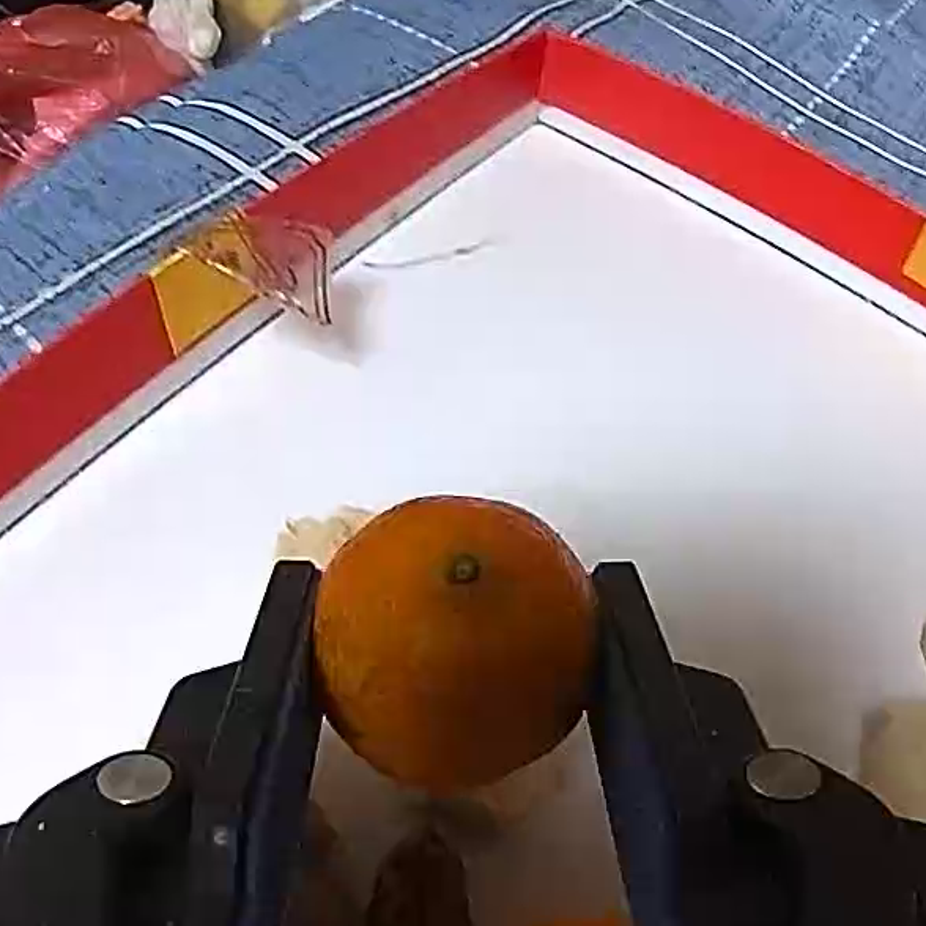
| width (the dimpled round orange) | 3 cm. |
| straight-line distance the blue plaid tablecloth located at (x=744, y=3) to the dimpled round orange located at (x=454, y=655) | 30 cm. |
